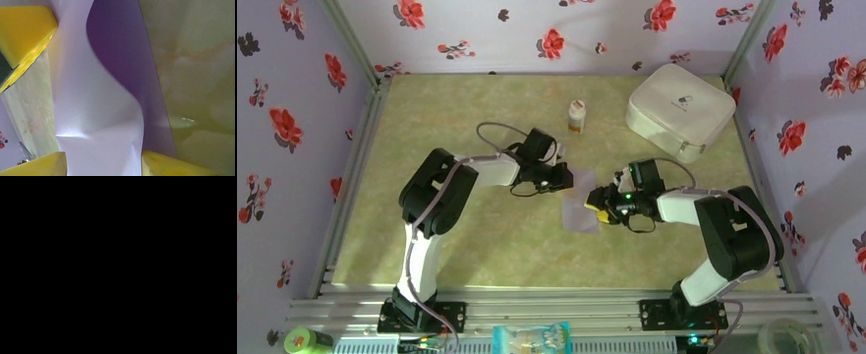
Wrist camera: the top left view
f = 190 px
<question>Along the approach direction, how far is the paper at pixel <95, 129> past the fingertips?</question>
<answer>About 31 mm</answer>
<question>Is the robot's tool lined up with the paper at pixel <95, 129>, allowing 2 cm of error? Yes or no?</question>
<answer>Yes</answer>
